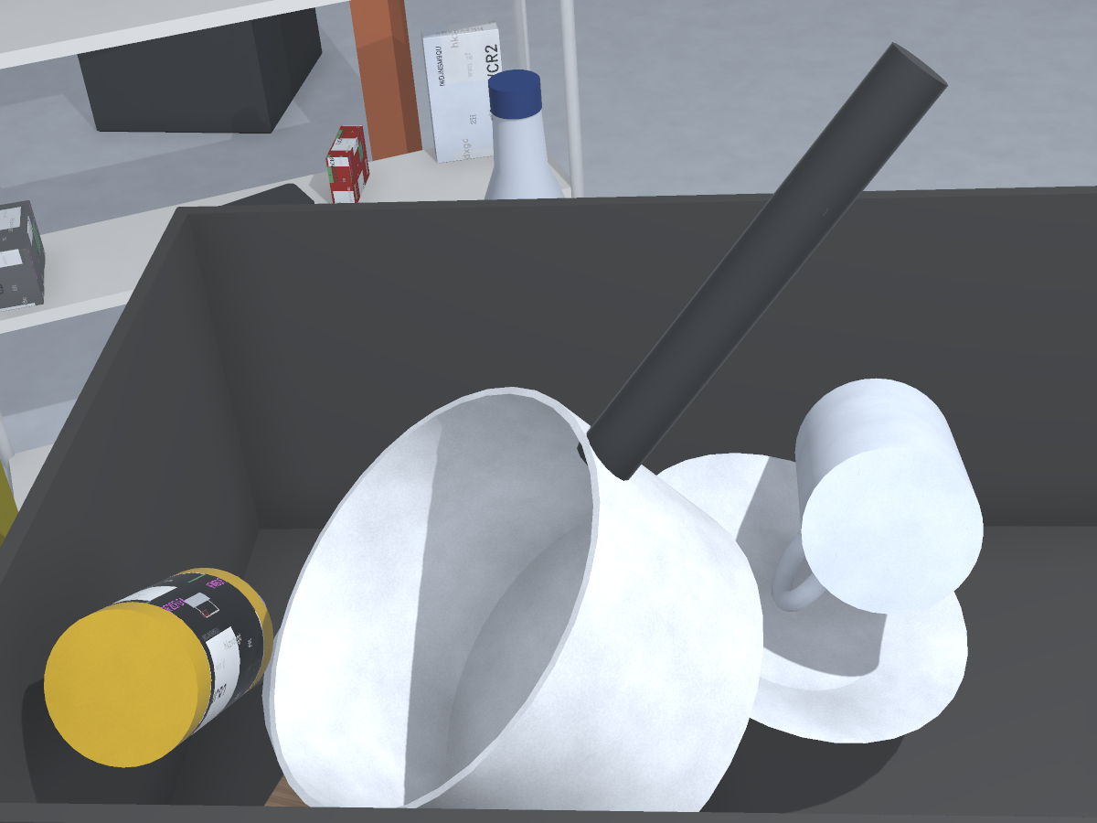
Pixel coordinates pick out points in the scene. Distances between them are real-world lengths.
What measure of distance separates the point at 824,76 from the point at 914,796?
2.358 metres

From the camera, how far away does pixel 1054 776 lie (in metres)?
0.762

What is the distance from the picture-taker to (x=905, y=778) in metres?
0.767

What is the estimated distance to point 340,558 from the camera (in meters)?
0.643

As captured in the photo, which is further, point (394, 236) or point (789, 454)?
point (789, 454)

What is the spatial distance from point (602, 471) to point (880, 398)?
24.7 centimetres

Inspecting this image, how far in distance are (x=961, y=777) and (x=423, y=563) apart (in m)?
0.295

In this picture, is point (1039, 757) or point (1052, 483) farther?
point (1052, 483)

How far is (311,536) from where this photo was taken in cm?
94.2

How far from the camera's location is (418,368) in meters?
0.871

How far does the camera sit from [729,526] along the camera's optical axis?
2.609ft

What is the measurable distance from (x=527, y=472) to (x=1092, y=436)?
0.378 metres

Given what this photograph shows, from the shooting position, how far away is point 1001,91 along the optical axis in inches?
112.08

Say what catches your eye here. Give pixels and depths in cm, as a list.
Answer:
- bottle (156, 666): 58.8 cm

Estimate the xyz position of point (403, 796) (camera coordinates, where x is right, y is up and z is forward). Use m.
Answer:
(-0.057, -0.152, 0.623)

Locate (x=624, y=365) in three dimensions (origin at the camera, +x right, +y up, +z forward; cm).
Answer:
(4.2, 2.5, 86.0)

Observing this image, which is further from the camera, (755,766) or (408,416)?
(408,416)

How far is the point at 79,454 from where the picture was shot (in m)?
0.673
